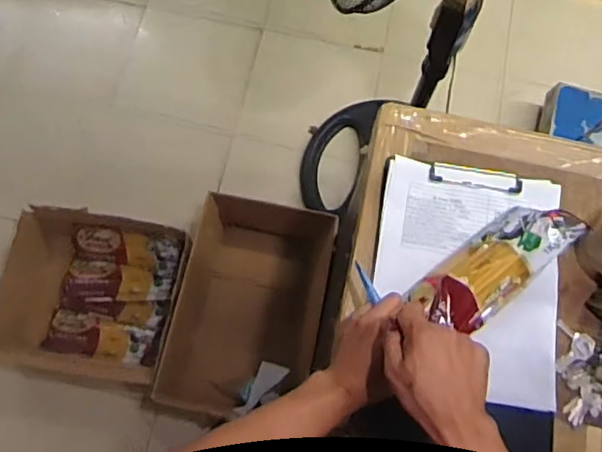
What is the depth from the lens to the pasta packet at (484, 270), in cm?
67.7
